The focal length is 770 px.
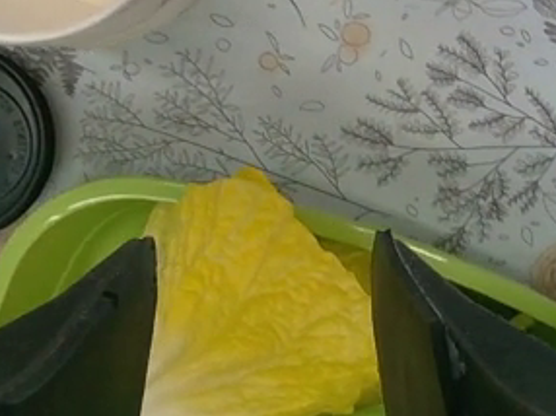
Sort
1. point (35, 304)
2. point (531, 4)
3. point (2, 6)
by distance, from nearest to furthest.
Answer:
point (2, 6), point (35, 304), point (531, 4)

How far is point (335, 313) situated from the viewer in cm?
24.2

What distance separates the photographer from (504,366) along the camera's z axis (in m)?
0.086

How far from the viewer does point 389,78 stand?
355 millimetres

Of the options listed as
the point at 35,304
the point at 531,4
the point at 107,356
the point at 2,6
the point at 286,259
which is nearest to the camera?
the point at 107,356

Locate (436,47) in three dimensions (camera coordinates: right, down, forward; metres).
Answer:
(0.074, -0.075, 0.351)

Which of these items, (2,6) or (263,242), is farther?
(263,242)

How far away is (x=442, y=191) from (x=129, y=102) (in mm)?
155

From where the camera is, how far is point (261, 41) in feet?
1.161

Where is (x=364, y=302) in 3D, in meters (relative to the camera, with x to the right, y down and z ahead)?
(0.026, 0.028, 0.236)

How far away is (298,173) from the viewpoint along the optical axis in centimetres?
36.7

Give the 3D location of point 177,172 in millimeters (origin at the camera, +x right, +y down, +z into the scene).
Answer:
(-48, -18, 368)

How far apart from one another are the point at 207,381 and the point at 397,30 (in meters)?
0.181

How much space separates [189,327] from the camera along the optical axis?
27.3cm

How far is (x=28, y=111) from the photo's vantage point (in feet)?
1.130

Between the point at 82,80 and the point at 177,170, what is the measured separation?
0.062 meters

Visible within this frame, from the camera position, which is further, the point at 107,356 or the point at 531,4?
the point at 531,4

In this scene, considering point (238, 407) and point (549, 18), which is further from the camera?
point (549, 18)

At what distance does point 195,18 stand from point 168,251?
4.89 inches

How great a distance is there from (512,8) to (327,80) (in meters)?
0.091

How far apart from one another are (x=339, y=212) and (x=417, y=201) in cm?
3.7

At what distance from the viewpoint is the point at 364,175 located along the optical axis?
0.365m

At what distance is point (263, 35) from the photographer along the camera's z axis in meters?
0.353
